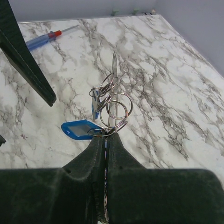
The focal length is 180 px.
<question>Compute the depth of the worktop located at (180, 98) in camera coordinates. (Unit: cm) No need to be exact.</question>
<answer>51 centimeters</answer>
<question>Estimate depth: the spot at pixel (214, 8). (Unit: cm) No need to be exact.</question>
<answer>59 centimeters</answer>
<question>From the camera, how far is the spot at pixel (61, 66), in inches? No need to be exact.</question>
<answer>19 inches</answer>
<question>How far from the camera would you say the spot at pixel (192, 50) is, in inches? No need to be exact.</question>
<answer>26 inches</answer>
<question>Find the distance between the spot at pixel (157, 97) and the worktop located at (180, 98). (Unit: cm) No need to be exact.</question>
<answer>7 centimeters</answer>
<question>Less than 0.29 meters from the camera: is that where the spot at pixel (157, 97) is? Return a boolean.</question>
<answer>false</answer>
